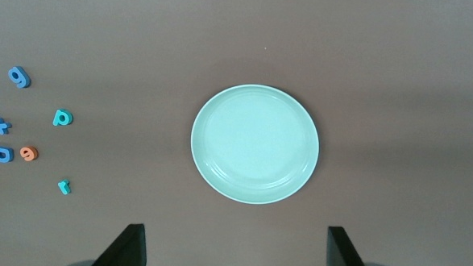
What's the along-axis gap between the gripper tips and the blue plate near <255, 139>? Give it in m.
0.335m.

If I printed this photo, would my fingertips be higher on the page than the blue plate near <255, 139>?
No.

